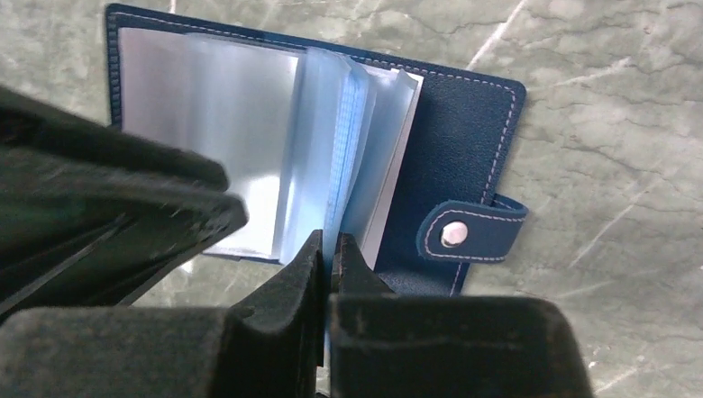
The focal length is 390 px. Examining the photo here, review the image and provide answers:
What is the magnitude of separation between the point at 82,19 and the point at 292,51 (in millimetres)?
114

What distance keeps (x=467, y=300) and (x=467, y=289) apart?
14.2 centimetres

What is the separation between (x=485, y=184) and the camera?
5.83 inches

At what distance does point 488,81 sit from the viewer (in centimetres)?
13.8

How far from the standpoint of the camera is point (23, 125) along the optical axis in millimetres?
101

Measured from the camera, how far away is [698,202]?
0.132 metres

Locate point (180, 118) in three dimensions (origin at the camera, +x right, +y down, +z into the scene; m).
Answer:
(-0.076, -0.036, 0.172)

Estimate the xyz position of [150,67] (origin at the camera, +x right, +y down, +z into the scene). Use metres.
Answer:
(-0.092, -0.061, 0.177)

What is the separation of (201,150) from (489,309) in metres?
0.162

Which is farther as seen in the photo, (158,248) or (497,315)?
(158,248)

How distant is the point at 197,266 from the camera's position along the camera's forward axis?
213 millimetres

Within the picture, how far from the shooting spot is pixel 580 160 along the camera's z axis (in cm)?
13.9

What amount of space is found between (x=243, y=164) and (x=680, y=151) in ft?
0.531

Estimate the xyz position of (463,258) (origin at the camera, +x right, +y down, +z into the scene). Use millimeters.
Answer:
(41, 22, 144)

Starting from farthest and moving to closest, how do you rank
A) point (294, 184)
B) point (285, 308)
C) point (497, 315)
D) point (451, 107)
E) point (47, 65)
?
point (47, 65) → point (294, 184) → point (451, 107) → point (285, 308) → point (497, 315)

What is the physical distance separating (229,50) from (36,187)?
3.74 inches

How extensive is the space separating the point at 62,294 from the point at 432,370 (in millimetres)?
111

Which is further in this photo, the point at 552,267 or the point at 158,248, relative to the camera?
the point at 552,267

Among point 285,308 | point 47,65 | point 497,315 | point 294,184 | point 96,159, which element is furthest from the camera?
point 47,65

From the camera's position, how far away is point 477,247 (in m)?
0.142

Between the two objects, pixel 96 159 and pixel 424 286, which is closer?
pixel 96 159

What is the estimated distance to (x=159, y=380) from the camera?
0.030m

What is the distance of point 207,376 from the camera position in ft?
0.100
